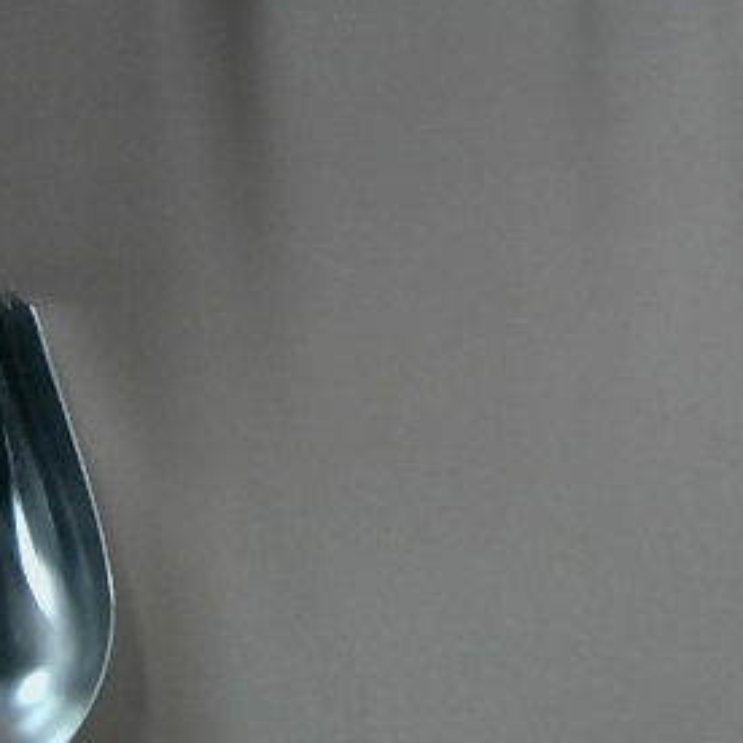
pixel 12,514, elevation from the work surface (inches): 1.0
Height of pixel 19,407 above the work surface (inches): 0.8
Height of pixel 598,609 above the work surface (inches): 0.0
